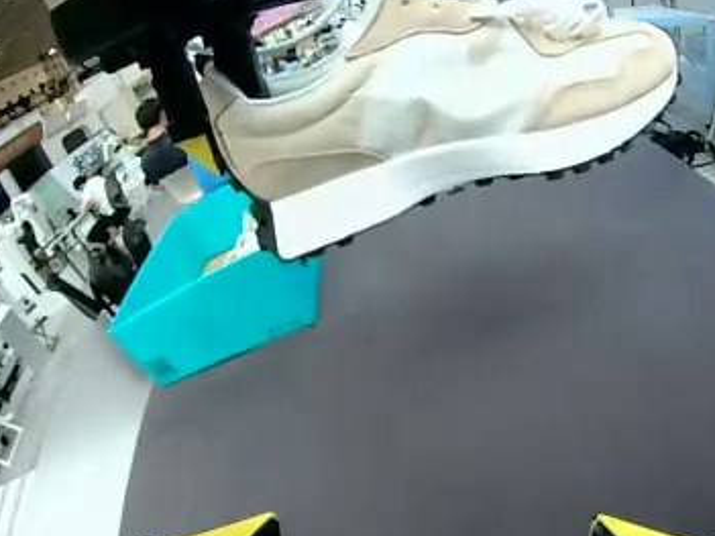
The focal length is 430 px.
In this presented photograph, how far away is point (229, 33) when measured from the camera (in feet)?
0.612

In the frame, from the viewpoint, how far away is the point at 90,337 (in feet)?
3.503

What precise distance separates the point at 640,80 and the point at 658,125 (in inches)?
108.01

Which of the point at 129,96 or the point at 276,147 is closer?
the point at 276,147

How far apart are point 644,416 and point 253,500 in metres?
0.404

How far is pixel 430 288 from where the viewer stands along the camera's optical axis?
0.552 metres

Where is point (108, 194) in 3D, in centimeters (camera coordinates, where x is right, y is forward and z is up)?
(-334.5, 506.4, 113.4)

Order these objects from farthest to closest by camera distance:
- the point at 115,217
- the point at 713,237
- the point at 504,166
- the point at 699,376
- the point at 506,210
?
the point at 115,217
the point at 506,210
the point at 713,237
the point at 699,376
the point at 504,166

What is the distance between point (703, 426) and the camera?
0.856ft

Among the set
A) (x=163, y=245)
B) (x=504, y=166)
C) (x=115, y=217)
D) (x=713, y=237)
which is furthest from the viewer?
(x=115, y=217)

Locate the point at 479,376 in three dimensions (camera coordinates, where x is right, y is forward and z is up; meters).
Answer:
(0.123, 0.412, -0.108)

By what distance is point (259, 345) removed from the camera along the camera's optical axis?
61.4 cm

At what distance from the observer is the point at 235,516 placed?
1.307ft

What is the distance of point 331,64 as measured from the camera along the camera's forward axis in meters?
0.198

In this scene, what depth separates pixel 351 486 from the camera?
1.226ft

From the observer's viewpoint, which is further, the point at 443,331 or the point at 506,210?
the point at 506,210

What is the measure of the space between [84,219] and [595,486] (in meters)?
6.132

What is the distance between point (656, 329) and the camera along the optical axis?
359 millimetres

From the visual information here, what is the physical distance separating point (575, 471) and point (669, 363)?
0.485 ft

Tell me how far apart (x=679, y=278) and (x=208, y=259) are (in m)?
0.892

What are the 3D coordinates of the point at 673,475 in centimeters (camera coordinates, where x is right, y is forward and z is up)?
(25.0, 24.5, -15.7)

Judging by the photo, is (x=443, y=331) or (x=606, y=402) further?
(x=443, y=331)

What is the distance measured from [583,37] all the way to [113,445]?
0.806m
